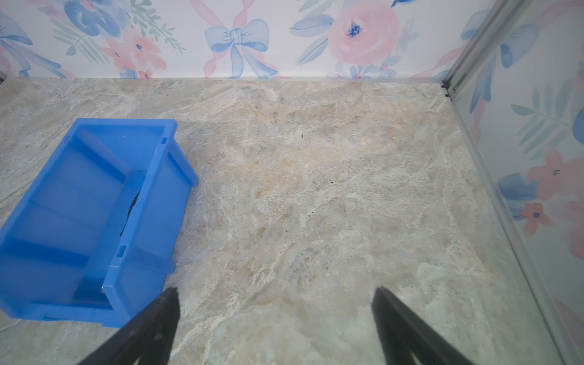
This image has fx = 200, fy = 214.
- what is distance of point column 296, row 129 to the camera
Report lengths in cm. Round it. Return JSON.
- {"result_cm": 42}
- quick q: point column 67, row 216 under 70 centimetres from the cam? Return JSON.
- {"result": true}
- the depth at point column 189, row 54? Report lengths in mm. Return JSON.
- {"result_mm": 475}
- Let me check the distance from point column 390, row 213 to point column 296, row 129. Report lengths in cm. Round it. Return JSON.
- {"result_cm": 22}
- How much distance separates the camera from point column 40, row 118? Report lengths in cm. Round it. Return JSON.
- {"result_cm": 47}
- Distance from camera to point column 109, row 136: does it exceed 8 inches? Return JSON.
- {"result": true}
